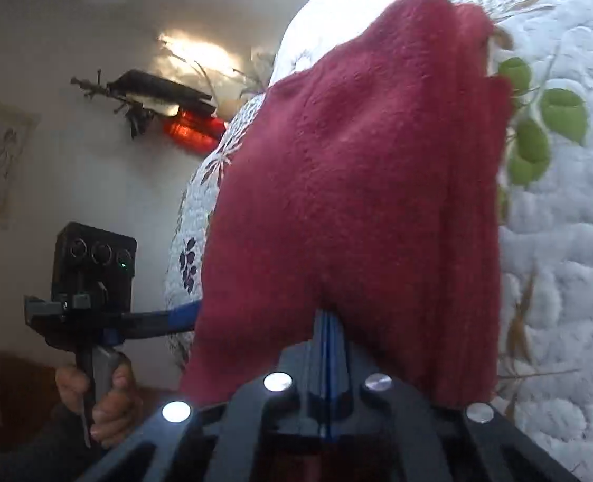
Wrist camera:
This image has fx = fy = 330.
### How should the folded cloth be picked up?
Grip it gently through all its layers and lift slowly so it stays folded.

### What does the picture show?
A gripper is over a folded dark red cloth on a white quilted cover with a leaf pattern, while a hand holds another black device at the left.

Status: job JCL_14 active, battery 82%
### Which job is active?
The active job is JCL_14.

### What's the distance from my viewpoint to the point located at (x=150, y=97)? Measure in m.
Roughly 2.03 meters.

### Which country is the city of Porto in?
Portugal

